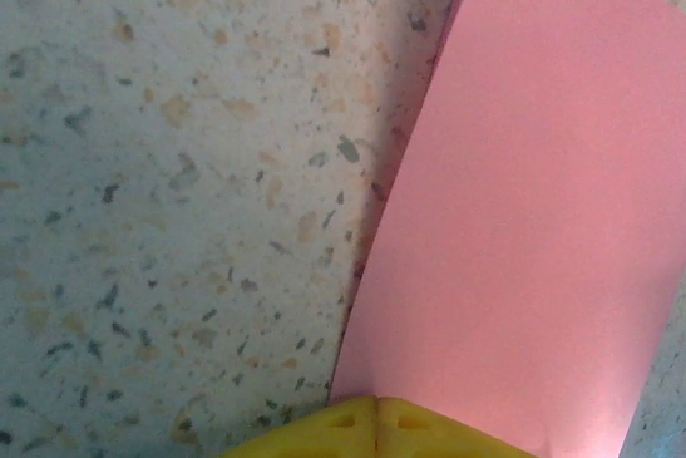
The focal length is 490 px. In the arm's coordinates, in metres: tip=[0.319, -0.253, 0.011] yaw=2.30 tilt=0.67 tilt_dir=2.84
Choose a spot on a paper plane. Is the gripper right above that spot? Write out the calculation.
Paper plane: pixel (546, 231)
Spot straight below the gripper: (372, 421)
Gap right in the picture ≈ 0.046 m
Gap up in the picture ≈ 0.034 m
Picture right, in the arm's axes = (cos(yaw), sin(yaw)) = (cos(2.30), sin(2.30)) = (-0.666, 0.746)
Picture up, in the arm's axes = (-sin(yaw), cos(yaw)) = (-0.746, -0.666)
Move = gap right × picture right + gap up × picture up = 0.046 × (-0.666, 0.746) + 0.034 × (-0.746, -0.666) = (-0.056, 0.012) m
New position = tip + move = (0.319, -0.253) + (-0.056, 0.012) = (0.263, -0.241) m
Length of the move = √((-0.056)² + 0.012²) = 0.057 m
Lined up (within 0.02 m)? 0.057 ≥ 0.02, so no
